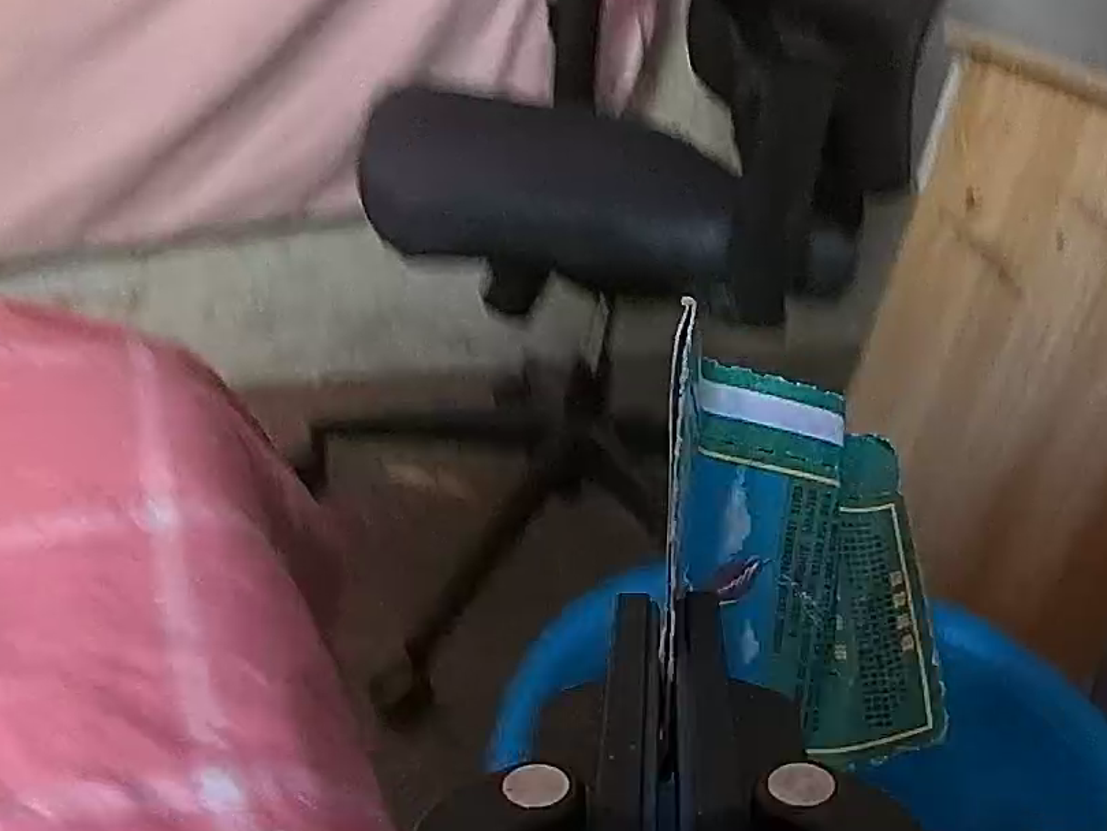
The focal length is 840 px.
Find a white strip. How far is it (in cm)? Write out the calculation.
Location: (735, 403)
Edge pixels: (696, 392), (844, 428)
Apparent span = sqrt((844 - 696)**2 + (428 - 392)**2) = 152 px
Physical span ~ 2.7 cm
Depth = focal length * physical span / apparent span = 840 * 2.7 / 152 = 14.9 cm
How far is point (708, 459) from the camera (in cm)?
13.5
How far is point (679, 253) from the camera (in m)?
0.638
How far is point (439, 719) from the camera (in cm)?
80.2
